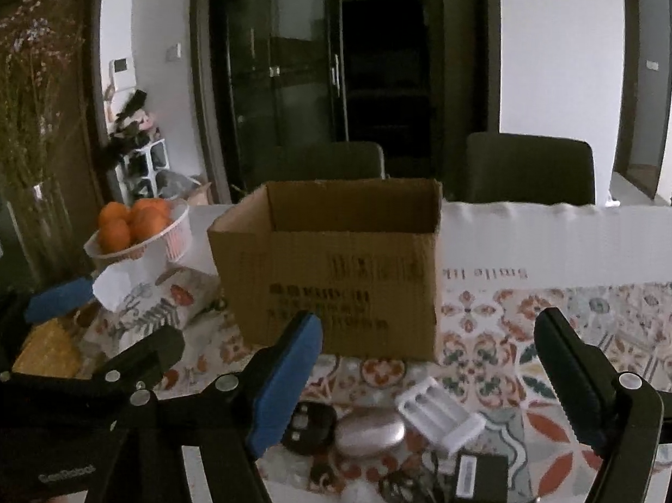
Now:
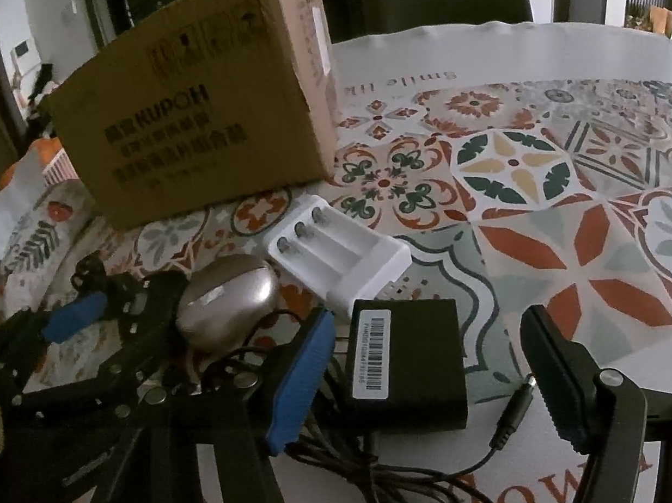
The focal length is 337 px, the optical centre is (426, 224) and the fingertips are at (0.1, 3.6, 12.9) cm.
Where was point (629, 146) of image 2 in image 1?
[637, 355]
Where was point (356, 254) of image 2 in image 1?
[455, 421]
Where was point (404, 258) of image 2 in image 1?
[481, 426]
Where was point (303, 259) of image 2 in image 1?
[419, 416]
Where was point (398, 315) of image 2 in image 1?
[480, 460]
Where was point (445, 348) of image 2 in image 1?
[499, 478]
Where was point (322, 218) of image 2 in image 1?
[432, 392]
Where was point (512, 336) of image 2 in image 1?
[531, 475]
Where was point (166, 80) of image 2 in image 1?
[338, 279]
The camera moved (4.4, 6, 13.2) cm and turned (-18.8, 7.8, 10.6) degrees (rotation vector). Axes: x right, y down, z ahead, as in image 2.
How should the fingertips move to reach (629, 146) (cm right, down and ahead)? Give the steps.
Match in image 1: (637, 355)
Lens distortion: too large to triangulate
Depth by eye ~ 23.5 cm
Right of the camera ~ 16.7 cm
Down from the camera ~ -6.4 cm
From the fingertips = (right, down, depth) - fingertips = (16.7, -6.4, 23.5) - (0.1, 3.6, 12.9) = (16.6, -10.0, 10.6) cm
If I closed now, would that point be between the fingertips? no
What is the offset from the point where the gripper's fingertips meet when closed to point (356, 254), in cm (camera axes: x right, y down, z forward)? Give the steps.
Match in image 1: (455, 421)
Lens distortion: too large to triangulate
Depth by eye ~ 17.0 cm
Right of the camera = (x - centre x) * depth / focal length = (356 - 426) * 17.0 / 337 = -3.5 cm
Down from the camera = (y - centre y) * depth / focal length = (254 - 224) * 17.0 / 337 = 1.5 cm
From the fingertips = (right, down, depth) - fingertips = (-3.5, 1.5, 17.0) - (0.1, 3.6, 12.9) = (-3.6, -2.1, 4.1) cm
If I closed now, would that point be between the fingertips? no
